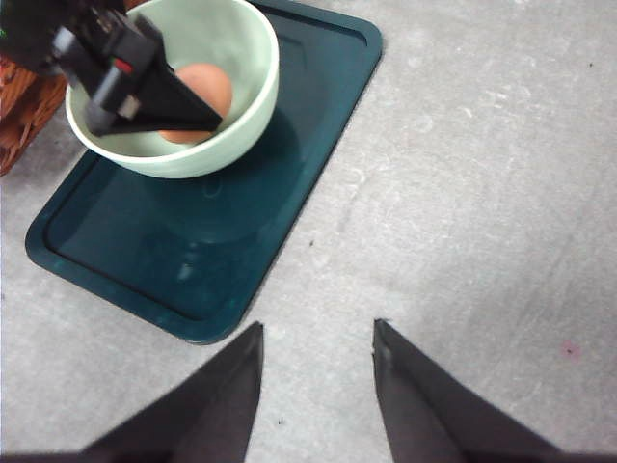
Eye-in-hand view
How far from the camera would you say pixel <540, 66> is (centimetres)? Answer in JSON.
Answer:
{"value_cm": 31.8}
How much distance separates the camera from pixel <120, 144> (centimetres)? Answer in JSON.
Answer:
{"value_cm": 27.5}
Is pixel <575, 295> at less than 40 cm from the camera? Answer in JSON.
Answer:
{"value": true}
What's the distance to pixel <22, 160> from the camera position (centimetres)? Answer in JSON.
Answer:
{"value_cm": 32.9}
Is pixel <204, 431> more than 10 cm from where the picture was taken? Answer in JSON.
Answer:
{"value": false}
